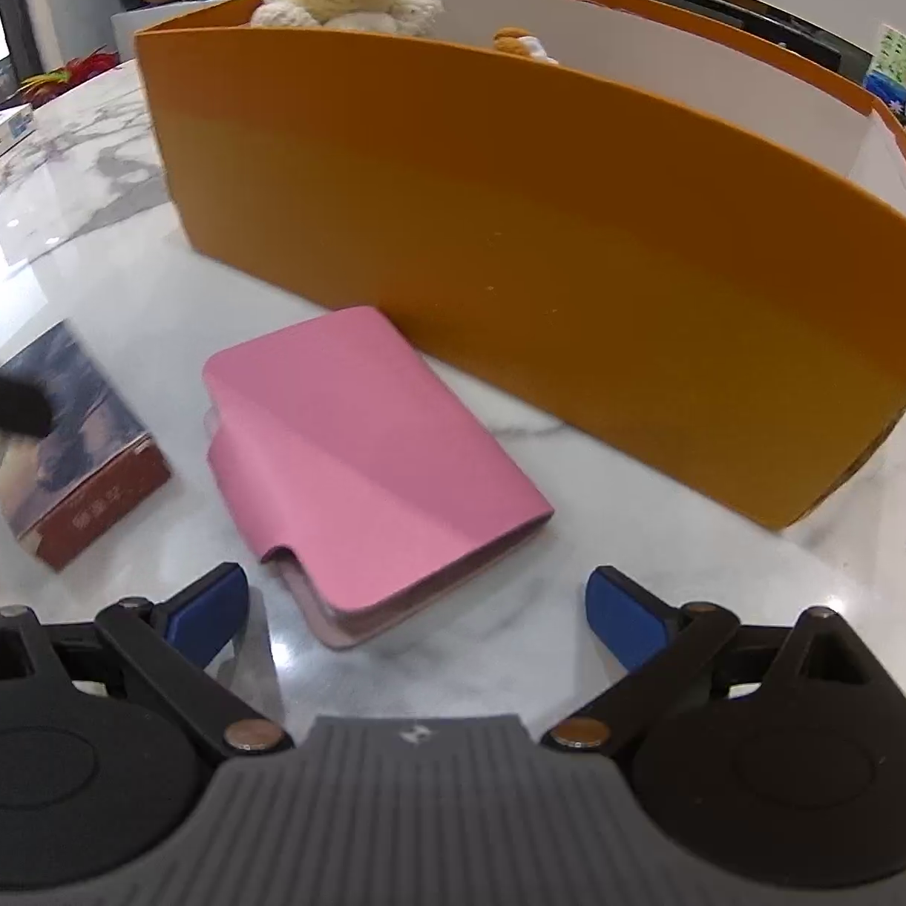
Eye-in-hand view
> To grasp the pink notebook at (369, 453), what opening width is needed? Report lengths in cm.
7.5 cm
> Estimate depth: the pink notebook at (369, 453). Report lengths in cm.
15.4 cm
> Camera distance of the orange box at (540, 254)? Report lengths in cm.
13.7 cm
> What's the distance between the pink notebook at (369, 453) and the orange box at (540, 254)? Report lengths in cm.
7.1 cm
